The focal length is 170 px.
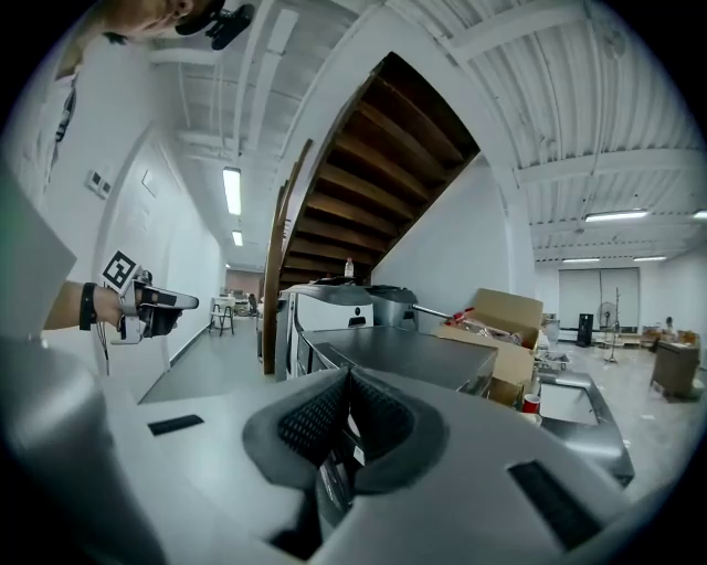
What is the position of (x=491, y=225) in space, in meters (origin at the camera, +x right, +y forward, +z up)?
(1.232, 1.192, 0.542)

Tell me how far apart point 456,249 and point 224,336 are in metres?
4.027

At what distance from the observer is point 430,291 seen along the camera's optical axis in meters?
1.673

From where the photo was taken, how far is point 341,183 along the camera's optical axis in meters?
1.227

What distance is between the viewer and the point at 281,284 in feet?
6.518

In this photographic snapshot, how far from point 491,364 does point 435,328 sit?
47.4cm

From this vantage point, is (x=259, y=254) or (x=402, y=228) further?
(x=259, y=254)

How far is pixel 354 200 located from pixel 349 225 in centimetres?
28.6

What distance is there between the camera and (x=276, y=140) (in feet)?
4.241

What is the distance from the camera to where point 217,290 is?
3.498m

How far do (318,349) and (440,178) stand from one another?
1.853m

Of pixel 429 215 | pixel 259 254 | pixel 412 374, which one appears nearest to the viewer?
pixel 412 374

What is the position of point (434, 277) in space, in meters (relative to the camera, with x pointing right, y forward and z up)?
(0.850, 1.633, 0.091)

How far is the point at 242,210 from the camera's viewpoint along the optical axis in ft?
8.468

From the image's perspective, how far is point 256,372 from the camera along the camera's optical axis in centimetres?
173.4

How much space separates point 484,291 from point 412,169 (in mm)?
1292

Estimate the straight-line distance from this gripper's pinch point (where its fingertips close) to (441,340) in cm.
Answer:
66.4

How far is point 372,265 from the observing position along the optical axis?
228.5 cm

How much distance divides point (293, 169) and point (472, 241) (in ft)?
6.125

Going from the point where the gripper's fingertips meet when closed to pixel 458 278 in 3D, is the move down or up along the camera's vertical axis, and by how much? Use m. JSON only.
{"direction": "up", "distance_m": 0.126}

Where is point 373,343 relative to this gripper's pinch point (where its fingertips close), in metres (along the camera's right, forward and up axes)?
(0.082, 0.469, -0.153)

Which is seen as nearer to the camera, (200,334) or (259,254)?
(200,334)

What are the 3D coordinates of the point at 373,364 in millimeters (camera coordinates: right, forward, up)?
(52, 387, -194)

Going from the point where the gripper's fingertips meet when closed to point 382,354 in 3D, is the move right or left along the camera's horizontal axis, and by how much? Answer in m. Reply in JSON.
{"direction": "right", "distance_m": 0.094}

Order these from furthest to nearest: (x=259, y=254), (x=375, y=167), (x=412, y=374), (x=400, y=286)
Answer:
1. (x=259, y=254)
2. (x=400, y=286)
3. (x=375, y=167)
4. (x=412, y=374)

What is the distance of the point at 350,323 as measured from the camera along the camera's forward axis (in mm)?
977

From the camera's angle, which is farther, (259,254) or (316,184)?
(259,254)
